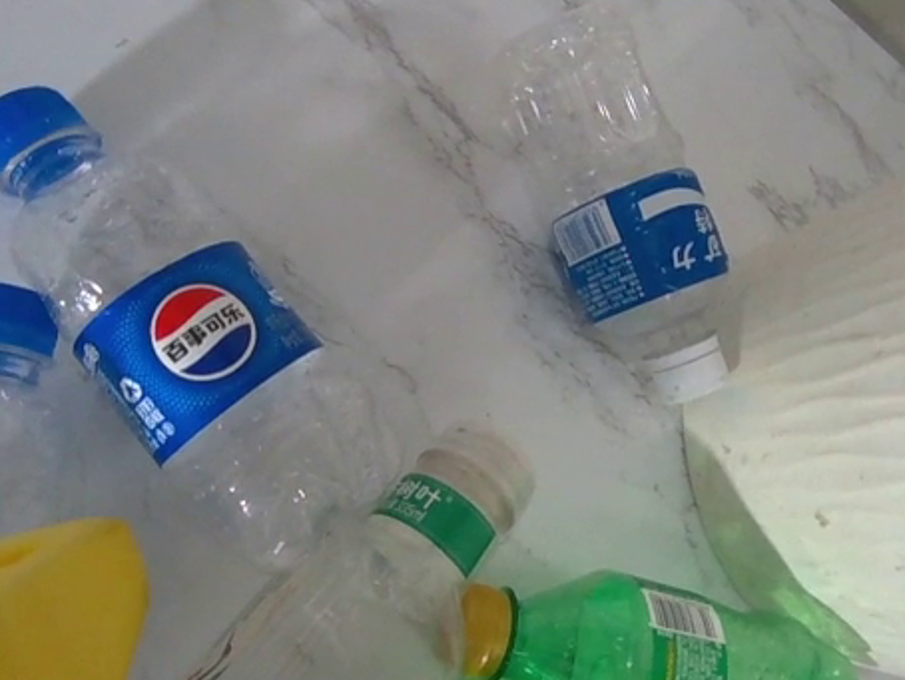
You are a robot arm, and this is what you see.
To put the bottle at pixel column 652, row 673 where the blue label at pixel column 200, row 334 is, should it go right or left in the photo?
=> left
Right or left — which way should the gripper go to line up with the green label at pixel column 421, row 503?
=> left
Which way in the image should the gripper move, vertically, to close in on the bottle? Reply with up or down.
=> down
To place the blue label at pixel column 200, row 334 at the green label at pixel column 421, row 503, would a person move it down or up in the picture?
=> down
